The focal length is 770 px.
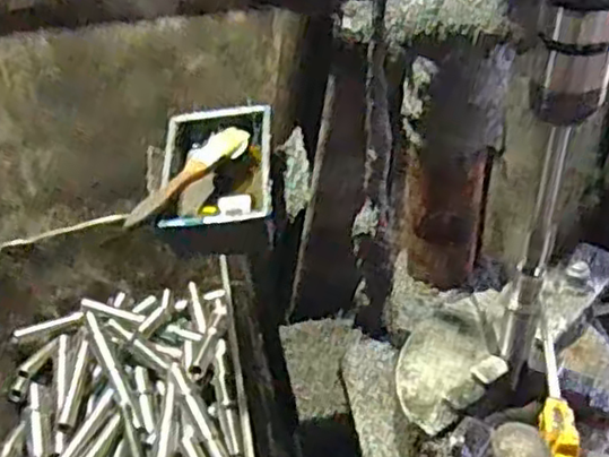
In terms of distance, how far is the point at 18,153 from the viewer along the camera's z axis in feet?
4.991

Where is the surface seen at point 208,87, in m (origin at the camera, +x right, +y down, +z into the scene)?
(-0.179, -0.251, 1.465)

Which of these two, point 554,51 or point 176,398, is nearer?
point 554,51

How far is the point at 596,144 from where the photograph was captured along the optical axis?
4.755 ft

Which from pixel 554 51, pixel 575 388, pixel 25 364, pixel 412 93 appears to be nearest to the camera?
pixel 554 51

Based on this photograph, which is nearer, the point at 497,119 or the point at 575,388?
the point at 575,388

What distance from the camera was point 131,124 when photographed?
1496mm

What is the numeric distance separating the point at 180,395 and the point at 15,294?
340 millimetres

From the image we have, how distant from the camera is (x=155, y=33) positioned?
4.604ft

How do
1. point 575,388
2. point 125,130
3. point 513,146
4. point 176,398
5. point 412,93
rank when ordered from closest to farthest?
point 575,388, point 412,93, point 176,398, point 125,130, point 513,146

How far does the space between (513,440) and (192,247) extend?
0.776m

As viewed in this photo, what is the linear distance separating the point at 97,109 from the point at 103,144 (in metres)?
0.074

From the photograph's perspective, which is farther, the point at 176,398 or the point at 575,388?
the point at 176,398

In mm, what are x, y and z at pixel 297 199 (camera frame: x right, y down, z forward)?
(-7, -23, 716)

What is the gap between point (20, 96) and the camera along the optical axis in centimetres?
144.4

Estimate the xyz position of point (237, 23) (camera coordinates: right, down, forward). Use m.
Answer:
(-0.119, -0.351, 1.412)

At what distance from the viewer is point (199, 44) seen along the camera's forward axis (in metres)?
1.424

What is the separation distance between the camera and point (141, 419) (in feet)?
3.054

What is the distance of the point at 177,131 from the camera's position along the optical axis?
0.747 m

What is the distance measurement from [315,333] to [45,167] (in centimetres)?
65.6

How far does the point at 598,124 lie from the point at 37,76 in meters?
1.014

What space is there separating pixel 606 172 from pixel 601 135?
0.068m

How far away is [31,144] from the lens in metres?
1.513
